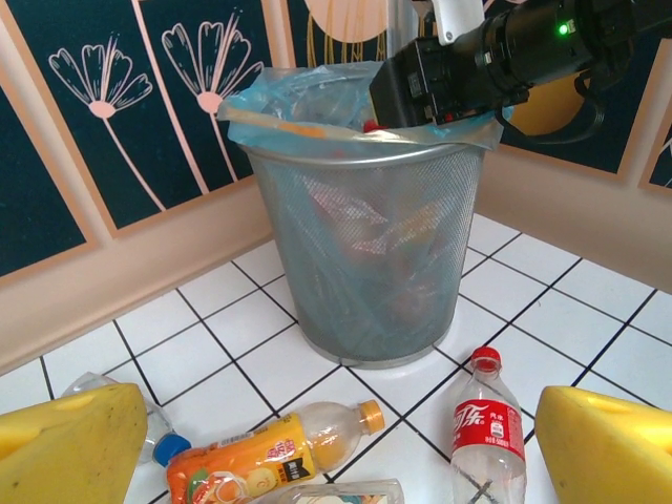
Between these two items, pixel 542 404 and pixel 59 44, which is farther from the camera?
pixel 59 44

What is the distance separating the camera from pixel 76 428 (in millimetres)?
71

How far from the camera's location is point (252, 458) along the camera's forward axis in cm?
36.5

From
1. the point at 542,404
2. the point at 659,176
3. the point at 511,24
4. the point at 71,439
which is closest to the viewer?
the point at 71,439

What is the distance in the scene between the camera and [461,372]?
0.485 metres

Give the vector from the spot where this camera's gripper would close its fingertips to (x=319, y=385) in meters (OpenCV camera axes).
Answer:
(-0.018, 0.121, 0.395)

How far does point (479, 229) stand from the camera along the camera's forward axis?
0.713m

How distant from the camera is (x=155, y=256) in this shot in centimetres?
66.4

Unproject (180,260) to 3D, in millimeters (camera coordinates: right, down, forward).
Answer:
(-258, 11, 695)

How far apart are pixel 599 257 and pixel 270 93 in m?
0.576

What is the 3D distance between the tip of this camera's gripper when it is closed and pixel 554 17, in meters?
0.271

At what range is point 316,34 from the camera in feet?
2.230

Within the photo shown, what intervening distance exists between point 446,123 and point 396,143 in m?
0.056

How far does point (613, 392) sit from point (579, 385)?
3.3 cm

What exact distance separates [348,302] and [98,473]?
36.1 centimetres

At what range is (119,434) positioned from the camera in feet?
0.275

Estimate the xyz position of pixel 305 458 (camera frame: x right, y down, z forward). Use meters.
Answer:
(-0.026, 0.182, 0.369)

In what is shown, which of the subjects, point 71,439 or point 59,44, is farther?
point 59,44

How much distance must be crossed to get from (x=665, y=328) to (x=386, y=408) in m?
0.361

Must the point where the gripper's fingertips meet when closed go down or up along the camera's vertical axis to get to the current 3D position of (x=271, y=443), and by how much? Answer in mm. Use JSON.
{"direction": "down", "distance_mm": 136}

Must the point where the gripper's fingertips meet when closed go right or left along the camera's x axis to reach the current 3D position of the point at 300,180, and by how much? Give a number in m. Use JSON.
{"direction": "left", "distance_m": 0.029}

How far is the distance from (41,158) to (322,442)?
18.91 inches

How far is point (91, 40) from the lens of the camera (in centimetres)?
49.7

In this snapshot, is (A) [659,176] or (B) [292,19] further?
(B) [292,19]

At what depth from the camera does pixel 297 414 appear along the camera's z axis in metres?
0.400

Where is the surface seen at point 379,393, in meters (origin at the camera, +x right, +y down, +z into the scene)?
(0.052, 0.158, 0.474)

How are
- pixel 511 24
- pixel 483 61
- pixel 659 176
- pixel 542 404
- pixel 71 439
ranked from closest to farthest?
pixel 71 439, pixel 542 404, pixel 511 24, pixel 483 61, pixel 659 176
